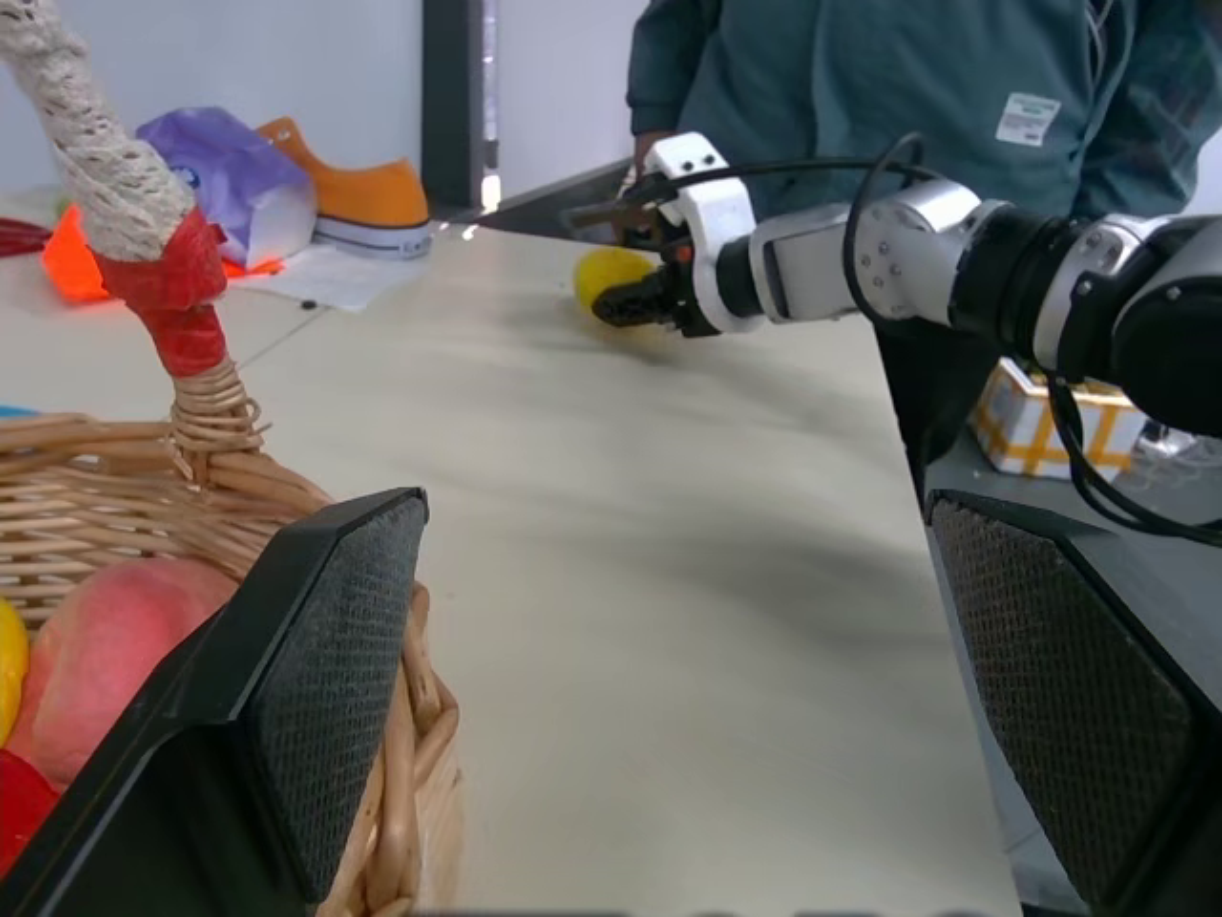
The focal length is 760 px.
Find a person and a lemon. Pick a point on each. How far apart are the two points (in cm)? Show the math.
Person: pixel (898, 79), depth ≈ 76.5 cm
Lemon: pixel (611, 281), depth ≈ 51.8 cm
Gap in the image plane ≈ 39.8 cm
Depth gap = 76.5 - 51.8 = 24.7 cm
Total distance = sqrt(gap in the image plane^2 + depth gap^2) = sqrt(39.8^2 + 24.7^2) = 46.8 cm
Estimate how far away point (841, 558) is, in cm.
34.3
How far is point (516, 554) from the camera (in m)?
0.318
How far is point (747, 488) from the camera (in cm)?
38.4
